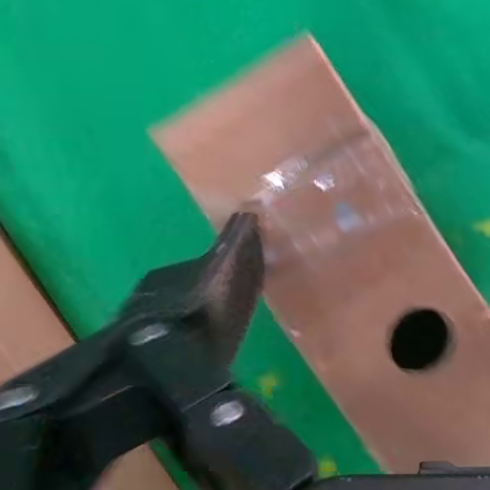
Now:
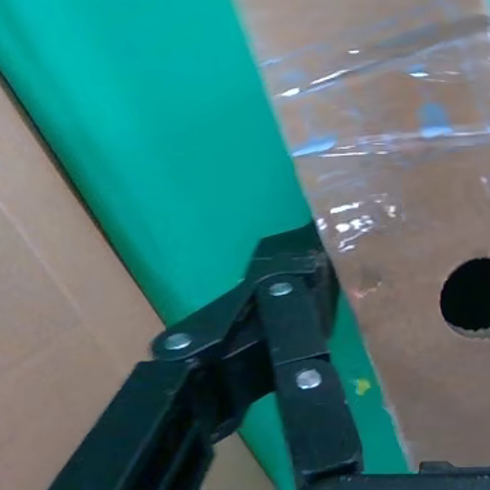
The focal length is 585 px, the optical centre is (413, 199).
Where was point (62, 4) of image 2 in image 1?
[36, 124]
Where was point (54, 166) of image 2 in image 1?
[25, 273]
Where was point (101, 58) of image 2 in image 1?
[72, 170]
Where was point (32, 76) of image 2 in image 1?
[6, 190]
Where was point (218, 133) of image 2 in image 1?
[184, 232]
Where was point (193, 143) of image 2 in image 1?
[160, 244]
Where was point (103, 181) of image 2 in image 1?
[73, 284]
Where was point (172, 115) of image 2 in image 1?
[139, 219]
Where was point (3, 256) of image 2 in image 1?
out of view
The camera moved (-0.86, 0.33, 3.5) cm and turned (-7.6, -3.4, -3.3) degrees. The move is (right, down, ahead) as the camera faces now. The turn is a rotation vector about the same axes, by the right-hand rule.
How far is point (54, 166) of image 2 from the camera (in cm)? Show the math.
In image 1: (25, 273)
Lens distortion: too large to triangulate
Estimated depth ≈ 34.6 cm
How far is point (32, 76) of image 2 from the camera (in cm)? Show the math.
In image 1: (6, 190)
Lens distortion: small
Without the rotation = (6, 190) rotated by (7.6, 3.4, 3.3) degrees = (54, 92)
Disparity in x = 54 - 32 = 22 px
Pixels from centre = 54 - 413 = -359 px
Depth = (focal length × move right - pixels from centre × move ahead) / disparity = (585 × (-0.86) - (-359) × 3.5) / 22 = (-503.1 - (-1256.5)) / 22 = 753.4 / 22 = 34.2 cm
